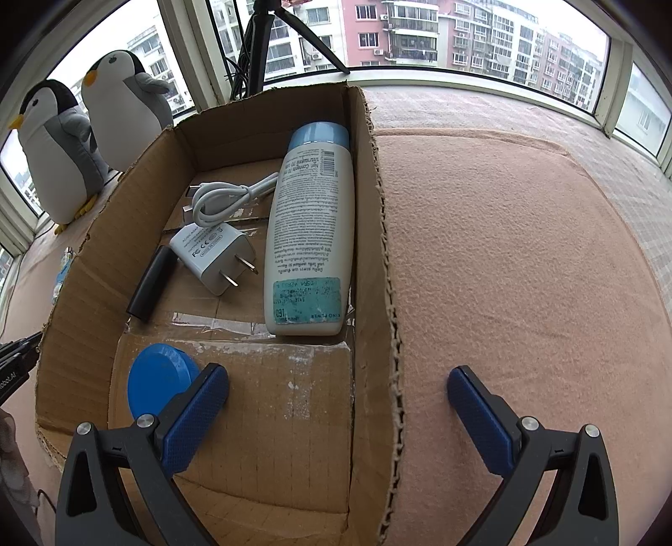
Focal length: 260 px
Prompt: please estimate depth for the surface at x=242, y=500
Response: about 0.075 meters

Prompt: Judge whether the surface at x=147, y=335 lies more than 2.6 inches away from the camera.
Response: yes

